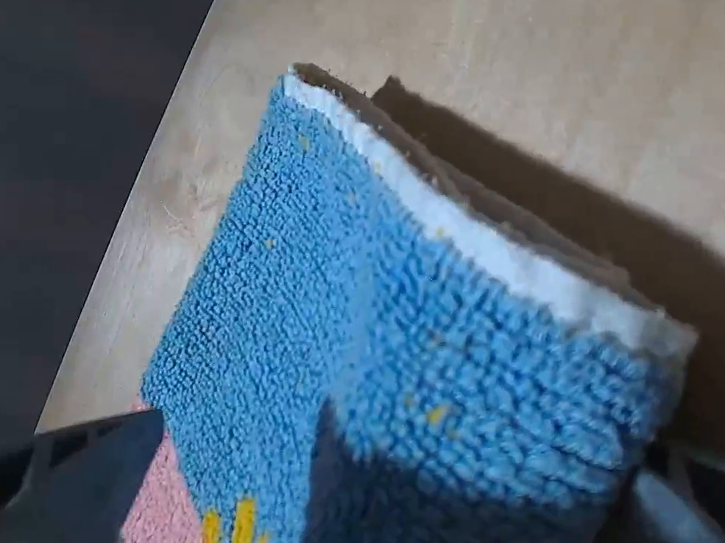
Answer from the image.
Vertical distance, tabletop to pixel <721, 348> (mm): 0
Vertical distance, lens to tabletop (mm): 104
